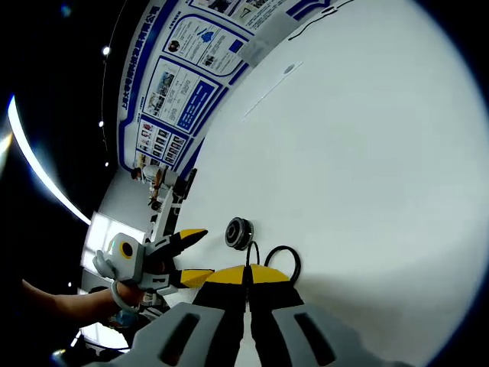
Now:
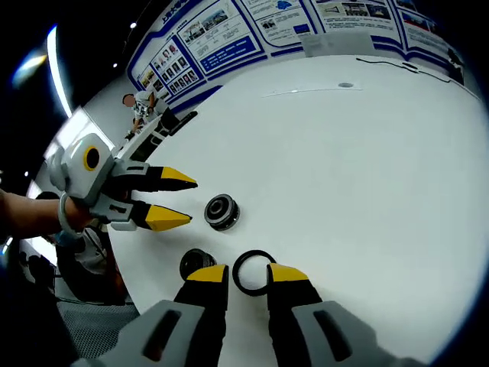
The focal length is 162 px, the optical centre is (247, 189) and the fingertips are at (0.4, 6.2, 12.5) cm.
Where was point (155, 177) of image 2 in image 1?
[177, 240]
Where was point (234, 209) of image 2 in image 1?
[245, 225]
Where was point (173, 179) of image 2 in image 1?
[190, 235]
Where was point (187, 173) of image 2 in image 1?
[198, 226]
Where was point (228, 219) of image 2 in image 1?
[243, 235]
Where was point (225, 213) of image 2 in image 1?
[239, 232]
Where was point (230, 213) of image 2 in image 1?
[242, 230]
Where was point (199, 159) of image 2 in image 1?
[211, 204]
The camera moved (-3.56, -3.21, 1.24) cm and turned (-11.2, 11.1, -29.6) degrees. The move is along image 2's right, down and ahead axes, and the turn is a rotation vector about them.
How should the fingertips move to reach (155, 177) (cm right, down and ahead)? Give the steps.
Match in image 1: (177, 240)
Lens distortion: too large to triangulate
Estimated depth: about 17.1 cm
Right of the camera: about -11.0 cm
Down from the camera: about -1.5 cm
Offset = (right, down, depth) - fingertips = (-11.0, -1.5, 17.1) - (0.4, 6.2, 12.5) = (-11.4, -7.7, 4.6) cm
Would closing now pinch that exact spot? no
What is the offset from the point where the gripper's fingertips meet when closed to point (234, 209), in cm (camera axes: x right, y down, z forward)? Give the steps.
Match in image 1: (245, 225)
Lens distortion: small
With the camera's turn undone = (245, 225) rotated by (11.2, -11.1, 29.6) degrees = (205, 181)
Parallax in x = 205 - 234 = -29 px
Pixels from centre = 205 - 247 = -42 px
Depth = (focal length * move right - pixels from centre * move ahead) / parallax = (162 * (-3.56) - (-42) * 1.24) / (-29) = (-576.72 - (-52.08)) / (-29) = -524.64 / (-29) = 18.1 cm
Right of the camera = (x - centre x) * depth / focal length = (234 - 247) * 18.1 / 162 = -1.5 cm
Down from the camera = (y - centre y) * depth / focal length = (209 - 189) * 18.1 / 162 = 2.2 cm
Offset = (right, down, depth) - fingertips = (-1.5, 2.2, 18.1) - (0.4, 6.2, 12.5) = (-1.9, -4.0, 5.6) cm
Would closing now pinch that exact spot? no
